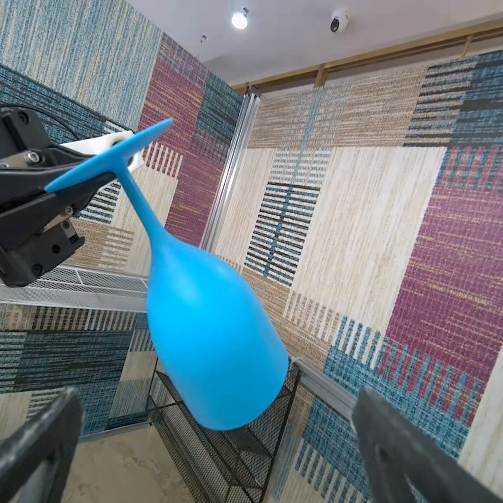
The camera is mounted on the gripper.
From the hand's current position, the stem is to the left.
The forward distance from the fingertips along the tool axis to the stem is 0.097m.
